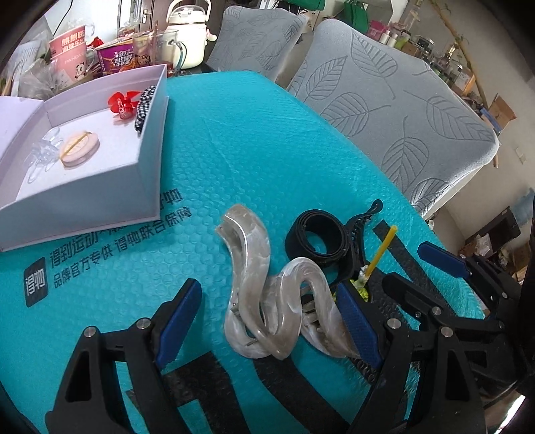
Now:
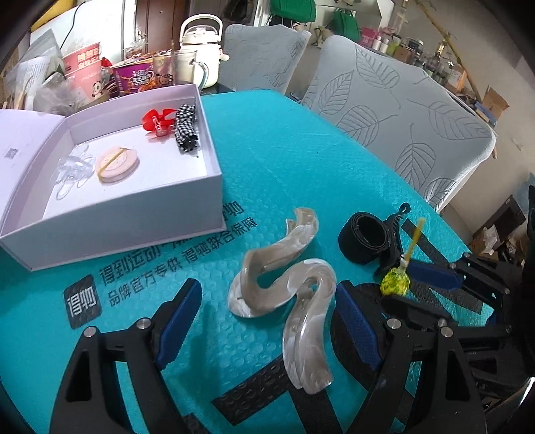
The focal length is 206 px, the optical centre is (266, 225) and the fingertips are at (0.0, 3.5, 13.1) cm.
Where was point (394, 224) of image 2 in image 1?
[355, 227]
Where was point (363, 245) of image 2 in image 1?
[308, 251]
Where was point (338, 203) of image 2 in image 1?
[293, 196]
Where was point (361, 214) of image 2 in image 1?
[314, 212]
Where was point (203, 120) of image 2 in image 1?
[152, 103]
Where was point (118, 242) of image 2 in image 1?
[66, 227]
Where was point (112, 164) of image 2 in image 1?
[74, 149]
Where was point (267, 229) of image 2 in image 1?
[201, 221]
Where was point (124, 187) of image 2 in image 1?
[79, 171]
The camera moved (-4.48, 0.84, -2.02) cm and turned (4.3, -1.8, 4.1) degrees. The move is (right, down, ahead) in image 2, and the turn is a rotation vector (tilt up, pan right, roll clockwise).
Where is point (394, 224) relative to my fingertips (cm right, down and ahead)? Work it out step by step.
Match in image 1: (355, 227)
Lens distortion: too large to triangulate
Estimated depth ~ 17.0 cm
Right of the camera ~ 12.3 cm
Down from the camera ~ -0.2 cm
Offset = (right, down, depth) - fingertips = (12.3, -0.2, 17.0) - (0.0, 3.5, 13.1) = (12.3, -3.7, 3.9) cm
Between the fingers? no
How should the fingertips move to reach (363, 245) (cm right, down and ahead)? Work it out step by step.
Match in image 1: (308, 251)
Lens distortion: too large to triangulate
Estimated depth ~ 14.8 cm
Right of the camera ~ 7.7 cm
Down from the camera ~ 1.5 cm
Offset = (right, down, depth) - fingertips = (7.7, 1.5, 14.8) - (0.0, 3.5, 13.1) = (7.7, -2.0, 1.7) cm
Between the fingers? no
